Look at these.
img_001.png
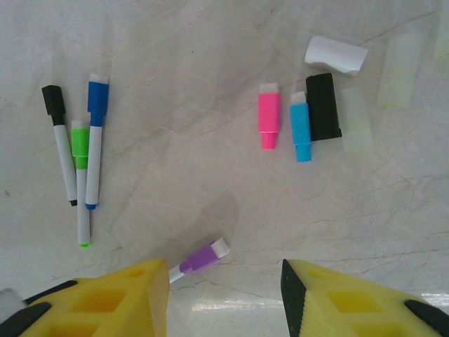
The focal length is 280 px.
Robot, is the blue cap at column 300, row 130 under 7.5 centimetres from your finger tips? No
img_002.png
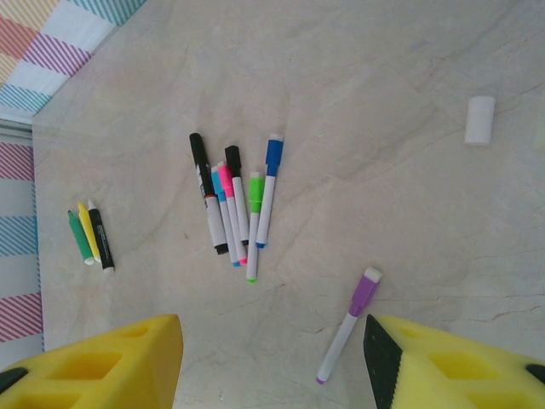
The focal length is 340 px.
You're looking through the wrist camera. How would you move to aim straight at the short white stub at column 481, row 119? Right by 14.4 centimetres and up by 2.5 centimetres
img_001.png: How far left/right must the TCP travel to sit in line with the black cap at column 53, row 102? Left by 14.9 centimetres
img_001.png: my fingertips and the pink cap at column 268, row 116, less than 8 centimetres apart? No
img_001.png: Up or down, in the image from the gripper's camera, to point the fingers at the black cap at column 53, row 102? Up
